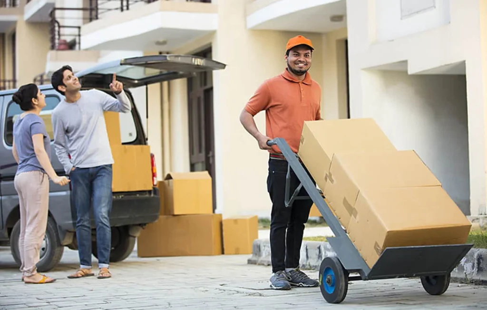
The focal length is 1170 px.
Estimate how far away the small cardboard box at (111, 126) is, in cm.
1225.7
